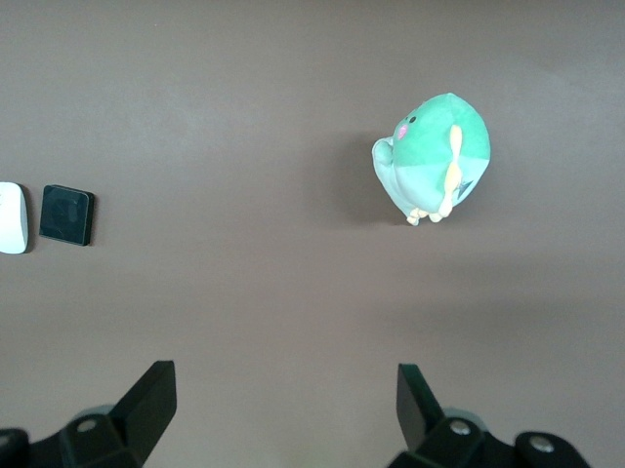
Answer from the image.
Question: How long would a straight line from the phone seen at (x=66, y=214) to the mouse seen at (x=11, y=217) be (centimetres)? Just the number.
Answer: 8.8

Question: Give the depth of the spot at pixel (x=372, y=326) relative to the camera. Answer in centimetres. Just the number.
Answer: 60.2

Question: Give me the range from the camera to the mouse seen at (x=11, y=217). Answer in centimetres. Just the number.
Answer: 58.1

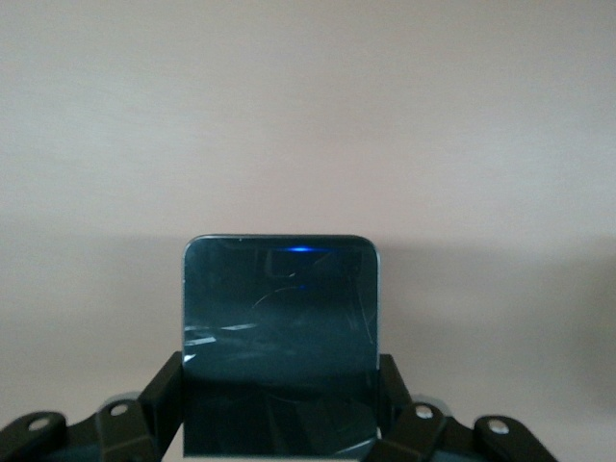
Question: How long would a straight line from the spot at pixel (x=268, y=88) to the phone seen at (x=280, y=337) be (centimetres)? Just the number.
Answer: 16.7

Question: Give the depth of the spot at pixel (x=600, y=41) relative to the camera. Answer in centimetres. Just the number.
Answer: 25.8

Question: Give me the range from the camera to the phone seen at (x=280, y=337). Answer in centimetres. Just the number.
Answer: 13.9

